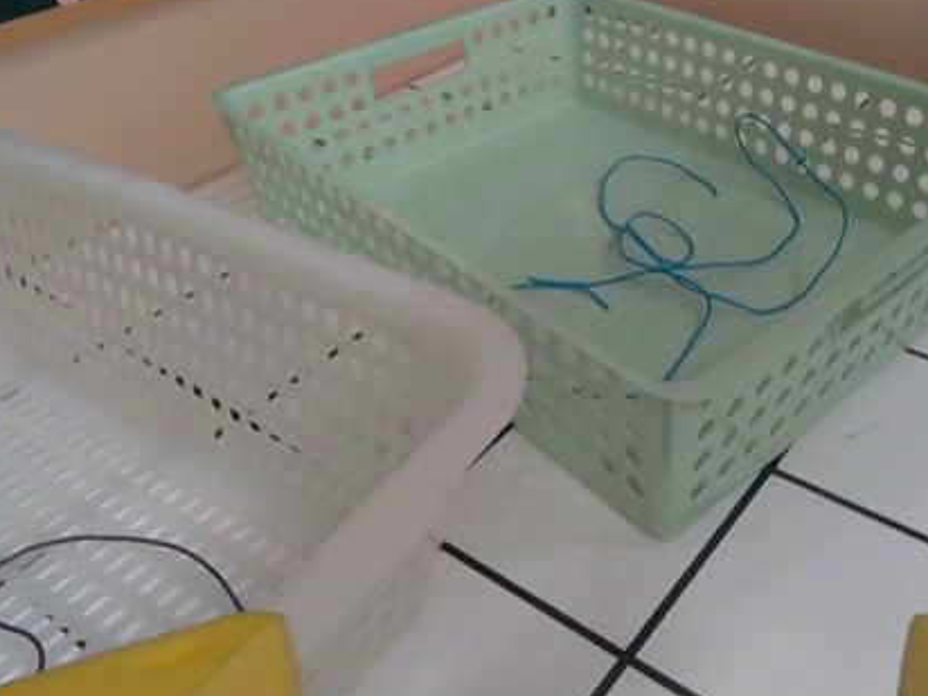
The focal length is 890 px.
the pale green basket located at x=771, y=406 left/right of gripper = Right.
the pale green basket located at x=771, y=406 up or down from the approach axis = Down.
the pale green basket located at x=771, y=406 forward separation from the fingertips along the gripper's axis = 20.5 cm.
